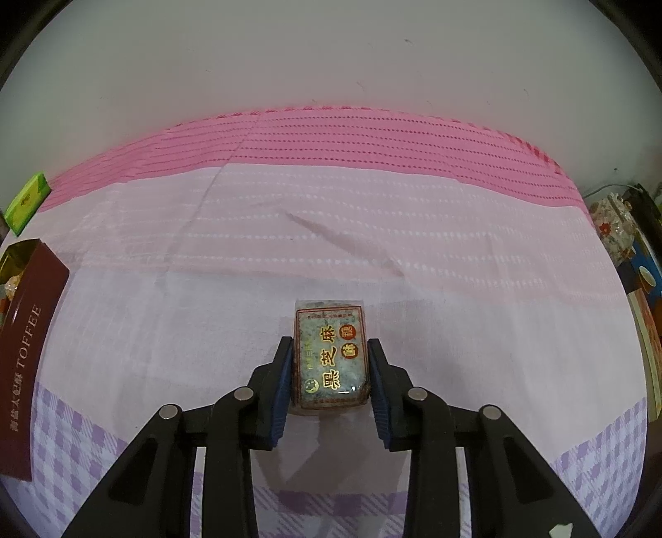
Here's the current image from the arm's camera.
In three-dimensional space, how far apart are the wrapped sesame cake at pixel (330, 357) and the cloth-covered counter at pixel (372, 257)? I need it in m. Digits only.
0.074

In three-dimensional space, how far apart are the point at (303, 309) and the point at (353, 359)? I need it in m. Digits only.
0.031

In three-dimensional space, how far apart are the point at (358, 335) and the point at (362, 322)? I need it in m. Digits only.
0.007

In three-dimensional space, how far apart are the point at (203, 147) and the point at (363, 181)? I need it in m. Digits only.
0.193

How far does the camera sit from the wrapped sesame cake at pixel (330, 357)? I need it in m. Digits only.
0.103

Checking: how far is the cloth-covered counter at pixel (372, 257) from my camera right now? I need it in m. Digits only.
0.153

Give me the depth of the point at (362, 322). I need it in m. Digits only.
0.112

